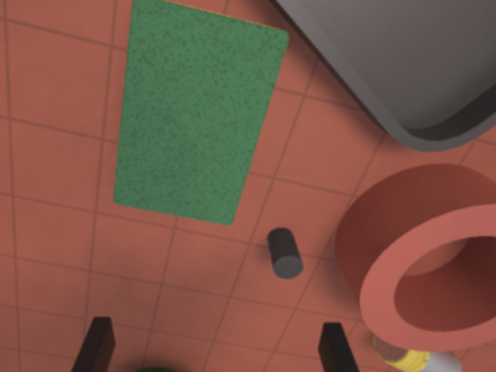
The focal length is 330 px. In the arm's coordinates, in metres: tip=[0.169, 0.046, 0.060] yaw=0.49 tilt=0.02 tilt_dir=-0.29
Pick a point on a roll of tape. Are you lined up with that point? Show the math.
Roll of tape: at (464, 284)
Spot straight below the gripper: (217, 206)
Gap right in the picture ≈ 0.171 m
Gap up in the picture ≈ -0.049 m
Picture right, in the arm's axes = (cos(yaw), sin(yaw)) = (cos(0.49), sin(0.49)) = (0.882, 0.471)
Picture up, in the arm's axes = (-sin(yaw), cos(yaw)) = (-0.471, 0.882)
Move = gap right · picture right + gap up · picture up = 0.171 · (0.882, 0.471) + (-0.049) · (-0.471, 0.882) = (0.174, 0.037) m
Target = tip + move = (0.169, 0.046) + (0.174, 0.037) = (0.343, 0.083) m
Distance to move = √(0.174² + 0.037²) = 0.178 m
Lined up (within 0.02 m)? 0.178 ≥ 0.02, so no
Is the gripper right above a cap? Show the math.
Cap: at (284, 253)
Spot straight below the gripper: (217, 206)
Gap right in the picture ≈ 0.043 m
Gap up in the picture ≈ -0.017 m
Picture right, in the arm's axes = (cos(yaw), sin(yaw)) = (cos(0.49), sin(0.49)) = (0.882, 0.471)
Picture up, in the arm's axes = (-sin(yaw), cos(yaw)) = (-0.471, 0.882)
Move = gap right · picture right + gap up · picture up = 0.043 · (0.882, 0.471) + (-0.017) · (-0.471, 0.882) = (0.046, 0.005) m
Target = tip + move = (0.169, 0.046) + (0.046, 0.005) = (0.215, 0.051) m
Distance to move = √(0.046² + 0.005²) = 0.046 m
Lined up (within 0.02 m)? 0.046 ≥ 0.02, so no
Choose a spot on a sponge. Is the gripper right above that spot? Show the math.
Sponge: at (193, 108)
Spot straight below the gripper: (217, 206)
Gap right in the picture ≈ -0.012 m
Gap up in the picture ≈ 0.075 m
Picture right, in the arm's axes = (cos(yaw), sin(yaw)) = (cos(0.49), sin(0.49)) = (0.882, 0.471)
Picture up, in the arm's axes = (-sin(yaw), cos(yaw)) = (-0.471, 0.882)
Move = gap right · picture right + gap up · picture up = -0.012 · (0.882, 0.471) + 0.075 · (-0.471, 0.882) = (-0.046, 0.060) m
Target = tip + move = (0.169, 0.046) + (-0.046, 0.060) = (0.123, 0.106) m
Distance to move = √((-0.046)² + 0.060²) = 0.076 m
Lined up (within 0.02 m)? 0.076 ≥ 0.02, so no
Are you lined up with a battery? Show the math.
Battery: at (423, 364)
Spot straight below the gripper: (217, 206)
Gap right in the picture ≈ 0.157 m
Gap up in the picture ≈ -0.119 m
Picture right, in the arm's axes = (cos(yaw), sin(yaw)) = (cos(0.49), sin(0.49)) = (0.882, 0.471)
Picture up, in the arm's axes = (-sin(yaw), cos(yaw)) = (-0.471, 0.882)
Move = gap right · picture right + gap up · picture up = 0.157 · (0.882, 0.471) + (-0.119) · (-0.471, 0.882) = (0.195, -0.031) m
Target = tip + move = (0.169, 0.046) + (0.195, -0.031) = (0.364, 0.015) m
Distance to move = √(0.195² + (-0.031)²) = 0.197 m
Lined up (within 0.02 m)? 0.197 ≥ 0.02, so no
